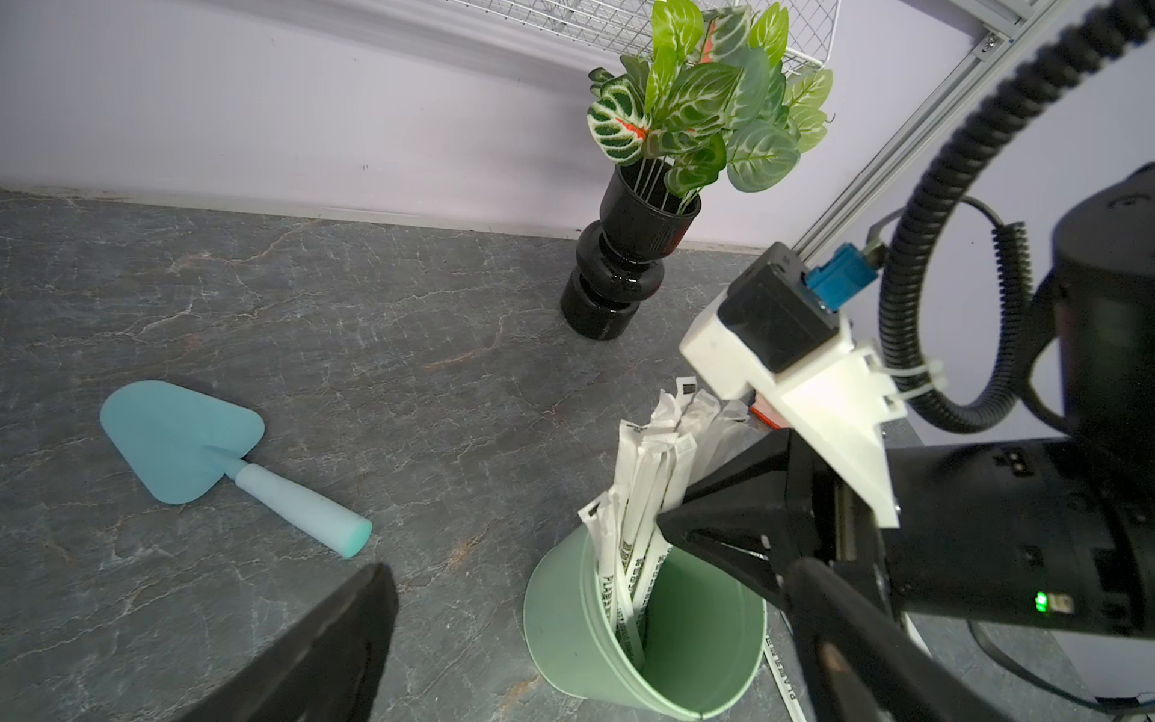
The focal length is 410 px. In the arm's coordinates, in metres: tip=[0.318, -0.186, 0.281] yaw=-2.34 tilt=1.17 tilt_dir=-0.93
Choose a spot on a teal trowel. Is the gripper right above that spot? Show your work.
Teal trowel: pixel (187, 443)
Spot straight below the gripper: (454, 664)
Gap right in the picture: about -0.214 m
Gap up in the picture: about 0.121 m
Picture right, in the arm's axes = (cos(yaw), sin(yaw)) = (cos(-2.34), sin(-2.34)) = (-0.696, -0.718)
Picture up, in the arm's axes = (-sin(yaw), cos(yaw)) = (0.718, -0.696)
Move = gap right * picture right + gap up * picture up = -0.214 * (-0.696, -0.718) + 0.121 * (0.718, -0.696) = (0.236, 0.069) m
New position = tip + move = (0.318, -0.186) + (0.236, 0.069) = (0.554, -0.117) m
Length of the move = sqrt(0.236^2 + 0.069^2) = 0.246 m
Lined up (within 0.02 m)? 0.246 >= 0.02, so no
